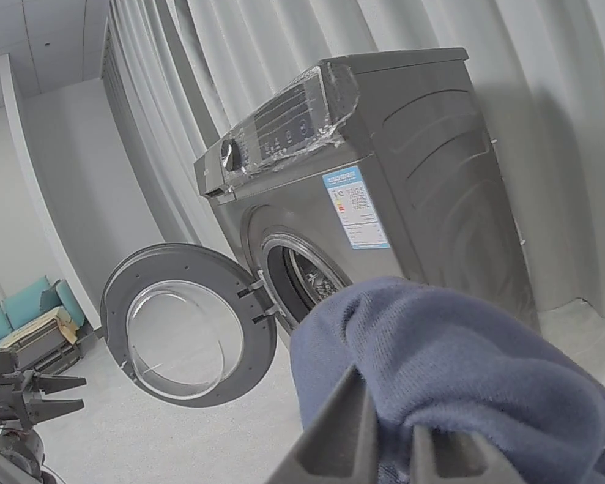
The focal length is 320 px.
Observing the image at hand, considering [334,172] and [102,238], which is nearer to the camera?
[334,172]

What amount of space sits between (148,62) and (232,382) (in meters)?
2.065

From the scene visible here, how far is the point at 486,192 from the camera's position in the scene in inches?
20.32

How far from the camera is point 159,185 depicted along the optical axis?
2.957 metres

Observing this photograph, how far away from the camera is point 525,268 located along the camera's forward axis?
0.610m

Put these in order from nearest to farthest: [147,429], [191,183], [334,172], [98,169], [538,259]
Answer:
1. [334,172]
2. [538,259]
3. [147,429]
4. [191,183]
5. [98,169]

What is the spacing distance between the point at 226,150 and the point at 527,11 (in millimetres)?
719

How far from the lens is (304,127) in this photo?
0.381 m

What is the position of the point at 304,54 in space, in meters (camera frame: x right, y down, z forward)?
(-0.020, -0.673, 1.046)

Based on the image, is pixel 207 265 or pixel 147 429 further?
pixel 147 429

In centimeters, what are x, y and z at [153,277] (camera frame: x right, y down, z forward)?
(-36.5, 9.2, 78.0)

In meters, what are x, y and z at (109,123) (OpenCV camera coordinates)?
(-2.831, -1.536, 4.183)

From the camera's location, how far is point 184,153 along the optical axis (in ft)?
6.663

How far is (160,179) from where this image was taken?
9.066ft

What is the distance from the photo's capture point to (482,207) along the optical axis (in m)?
0.506

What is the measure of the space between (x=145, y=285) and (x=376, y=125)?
0.683m

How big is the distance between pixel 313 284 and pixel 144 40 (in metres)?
2.052

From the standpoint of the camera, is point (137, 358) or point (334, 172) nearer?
point (334, 172)

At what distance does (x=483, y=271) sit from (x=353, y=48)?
80.3cm

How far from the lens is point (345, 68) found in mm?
329

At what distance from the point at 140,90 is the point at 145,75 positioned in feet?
0.813

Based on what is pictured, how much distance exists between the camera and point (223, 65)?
1425 mm

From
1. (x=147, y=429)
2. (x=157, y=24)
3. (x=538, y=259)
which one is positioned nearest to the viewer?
(x=538, y=259)
